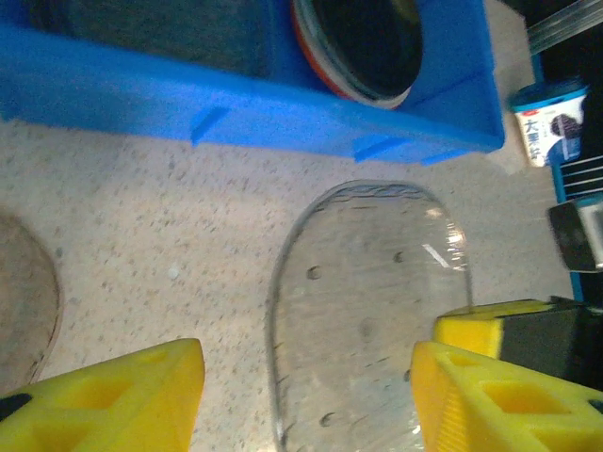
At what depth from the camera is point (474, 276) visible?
436 mm

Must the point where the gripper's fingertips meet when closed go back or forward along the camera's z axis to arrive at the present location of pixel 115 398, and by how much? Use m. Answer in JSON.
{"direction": "back", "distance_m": 0.021}

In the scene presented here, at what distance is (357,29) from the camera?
0.318m

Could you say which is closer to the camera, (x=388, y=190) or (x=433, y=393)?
(x=433, y=393)

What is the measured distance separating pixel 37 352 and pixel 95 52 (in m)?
0.153

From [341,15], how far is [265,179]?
0.155 metres

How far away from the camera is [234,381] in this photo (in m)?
0.247

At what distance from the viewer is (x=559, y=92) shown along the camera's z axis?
49.9 centimetres

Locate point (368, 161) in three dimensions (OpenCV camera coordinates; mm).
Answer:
(66, -62, 358)

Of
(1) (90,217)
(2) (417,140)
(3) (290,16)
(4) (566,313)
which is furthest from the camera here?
(3) (290,16)

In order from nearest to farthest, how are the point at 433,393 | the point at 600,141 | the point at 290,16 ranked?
the point at 433,393, the point at 290,16, the point at 600,141

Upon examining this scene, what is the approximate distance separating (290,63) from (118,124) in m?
0.160

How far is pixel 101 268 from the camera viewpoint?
21.1cm

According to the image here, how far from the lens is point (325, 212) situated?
0.170 m

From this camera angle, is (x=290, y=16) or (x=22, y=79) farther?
(x=290, y=16)

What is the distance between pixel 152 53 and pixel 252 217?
128mm

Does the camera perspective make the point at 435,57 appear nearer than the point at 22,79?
No

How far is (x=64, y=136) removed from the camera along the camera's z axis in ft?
0.691

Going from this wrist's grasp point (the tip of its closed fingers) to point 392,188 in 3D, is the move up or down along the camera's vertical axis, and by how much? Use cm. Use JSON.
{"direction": "up", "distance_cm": 5.3}

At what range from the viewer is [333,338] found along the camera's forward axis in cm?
17.6

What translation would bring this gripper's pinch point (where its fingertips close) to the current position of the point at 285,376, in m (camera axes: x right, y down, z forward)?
(-0.008, 0.031, 0.065)

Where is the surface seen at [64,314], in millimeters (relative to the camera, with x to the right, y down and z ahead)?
(-129, 48, 198)

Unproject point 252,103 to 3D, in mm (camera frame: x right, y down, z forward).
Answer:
(-24, -59, 175)

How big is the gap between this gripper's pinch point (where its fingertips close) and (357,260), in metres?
0.096

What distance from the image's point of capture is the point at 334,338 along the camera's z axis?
0.176 meters

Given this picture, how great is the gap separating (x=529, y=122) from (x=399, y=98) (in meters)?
0.301

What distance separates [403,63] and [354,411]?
0.305 metres
